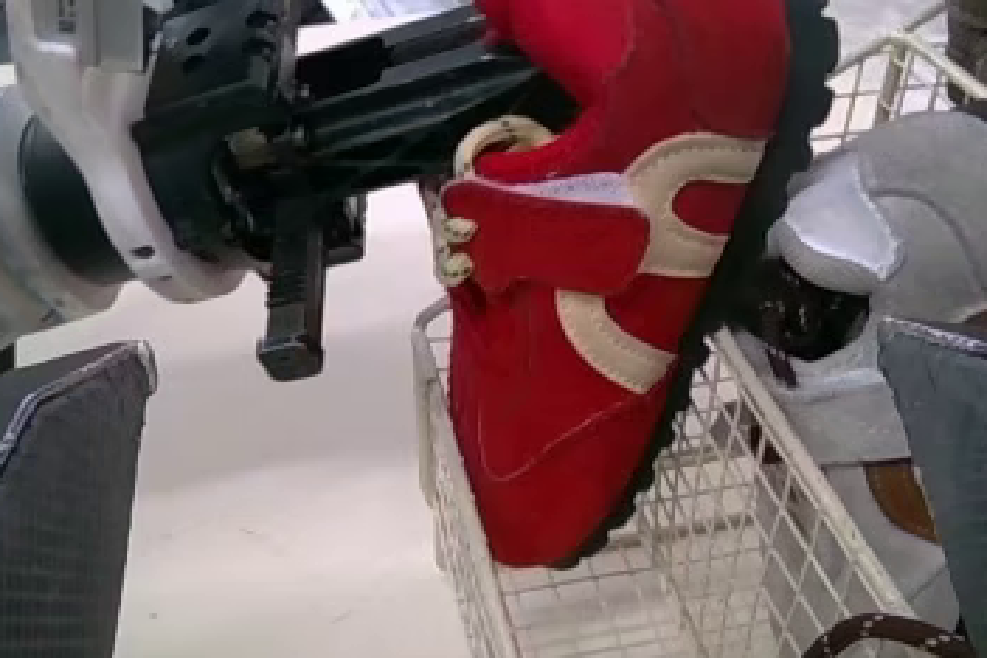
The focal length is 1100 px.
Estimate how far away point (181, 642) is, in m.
0.356
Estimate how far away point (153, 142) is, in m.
0.230
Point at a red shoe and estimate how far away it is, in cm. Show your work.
Position in the image: (600, 246)
Opposite edges: (437, 219), (750, 275)
Span in the image = sqrt((750 - 437)^2 + (275 - 219)^2) = 318 px
Actual span: about 6.1 cm
Distance from the camera = focal length * actual span / span in the image = 1100 * 6.1 / 318 = 21.1 cm
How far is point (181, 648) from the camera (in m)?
0.355
